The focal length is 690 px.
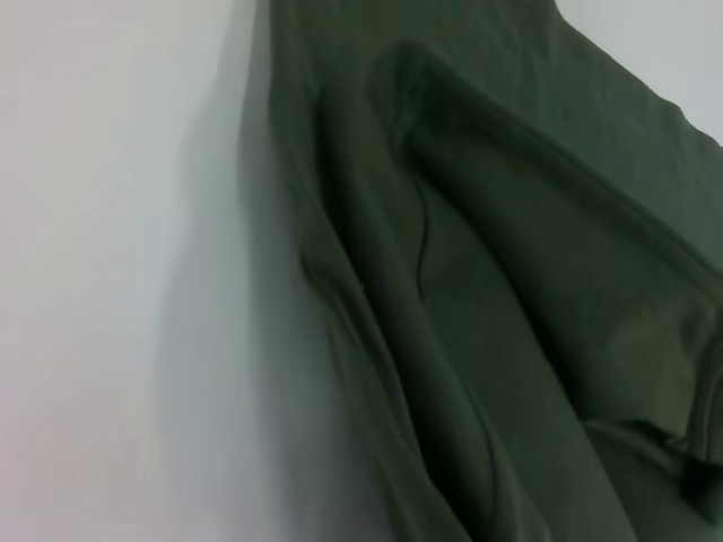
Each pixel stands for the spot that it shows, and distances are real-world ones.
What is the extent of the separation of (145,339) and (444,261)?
0.129m

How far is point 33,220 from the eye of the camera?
0.627 feet

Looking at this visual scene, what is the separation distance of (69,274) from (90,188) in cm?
2.9

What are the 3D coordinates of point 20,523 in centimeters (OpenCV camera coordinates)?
(-7.8, 5.8, 16.3)

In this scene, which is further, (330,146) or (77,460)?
(330,146)

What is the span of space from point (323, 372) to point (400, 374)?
0.087 feet

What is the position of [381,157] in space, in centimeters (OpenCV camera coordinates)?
(1.1, -4.9, 28.6)

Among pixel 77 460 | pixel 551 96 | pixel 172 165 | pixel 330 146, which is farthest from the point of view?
pixel 551 96

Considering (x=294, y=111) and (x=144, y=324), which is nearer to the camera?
(x=144, y=324)

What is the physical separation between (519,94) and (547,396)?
181mm

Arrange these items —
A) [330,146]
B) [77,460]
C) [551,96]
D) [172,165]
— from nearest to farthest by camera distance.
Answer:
[77,460] < [172,165] < [330,146] < [551,96]

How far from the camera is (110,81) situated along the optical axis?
0.224 metres

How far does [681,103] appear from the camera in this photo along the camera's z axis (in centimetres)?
55.4

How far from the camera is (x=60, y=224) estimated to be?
19.6 cm

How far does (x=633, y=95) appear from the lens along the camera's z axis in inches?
19.34

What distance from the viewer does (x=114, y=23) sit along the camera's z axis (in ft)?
0.767

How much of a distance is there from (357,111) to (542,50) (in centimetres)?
18.5

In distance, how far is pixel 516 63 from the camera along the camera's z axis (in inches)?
15.51

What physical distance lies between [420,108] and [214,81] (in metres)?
0.102

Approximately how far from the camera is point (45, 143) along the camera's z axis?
0.662 ft

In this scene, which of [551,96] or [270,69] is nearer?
[270,69]

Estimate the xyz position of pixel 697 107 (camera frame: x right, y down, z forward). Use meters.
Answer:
(0.284, -0.139, 0.575)

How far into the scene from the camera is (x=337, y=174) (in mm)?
265
